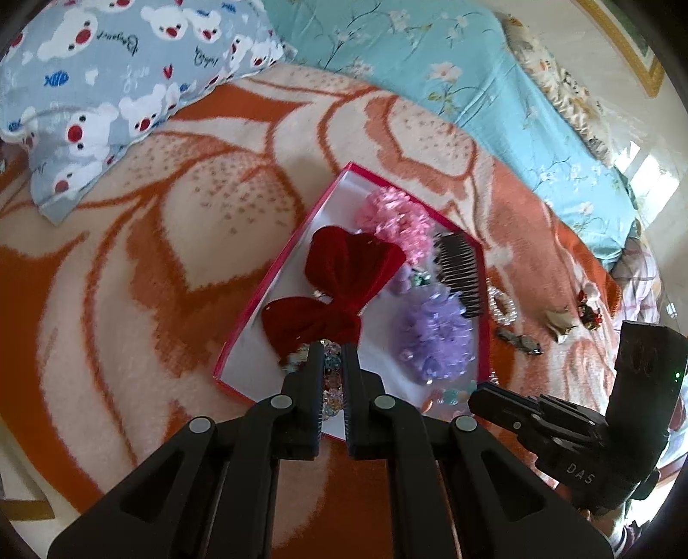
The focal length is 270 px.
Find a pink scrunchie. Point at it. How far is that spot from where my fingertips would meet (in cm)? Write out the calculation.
Where the fingertips would meet: at (330, 351), depth ≈ 13.1 cm
Pink scrunchie: at (388, 214), depth ≈ 25.9 cm
Ahead = object depth - fingertip depth = 25.9 - 13.1 = 12.8 cm
Right of the fingertips ≈ 5.8 cm
Down from the fingertips ≈ -10.3 cm
Straight-line distance = √(ahead² + right² + down²) = √(12.8² + 5.8² + (-10.3)²) = 17.4 cm
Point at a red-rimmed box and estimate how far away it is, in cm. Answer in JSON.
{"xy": [247, 369], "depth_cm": 16.2}
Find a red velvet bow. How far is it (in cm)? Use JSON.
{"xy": [347, 266], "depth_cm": 19.8}
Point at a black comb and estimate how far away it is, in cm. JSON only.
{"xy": [455, 257], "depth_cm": 28.7}
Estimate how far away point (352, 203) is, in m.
0.297
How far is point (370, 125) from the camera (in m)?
0.412
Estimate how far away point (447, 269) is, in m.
0.279
